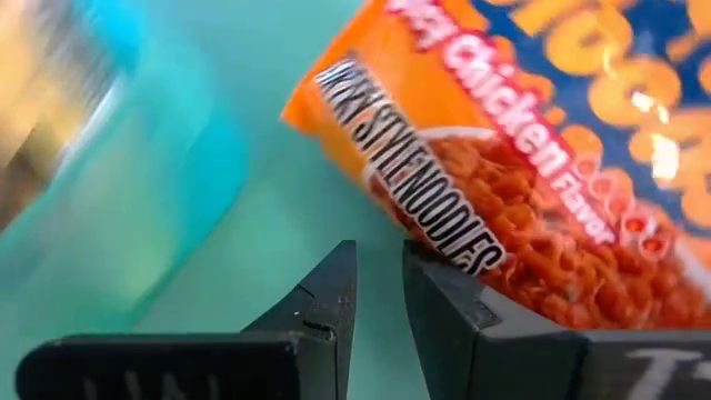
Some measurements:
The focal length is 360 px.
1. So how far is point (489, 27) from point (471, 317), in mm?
61
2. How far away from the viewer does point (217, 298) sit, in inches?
4.6
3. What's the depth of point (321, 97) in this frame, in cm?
8.9
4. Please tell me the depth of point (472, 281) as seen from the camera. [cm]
7.7
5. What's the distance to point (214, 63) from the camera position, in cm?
13.1
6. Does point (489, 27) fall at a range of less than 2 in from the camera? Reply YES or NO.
NO
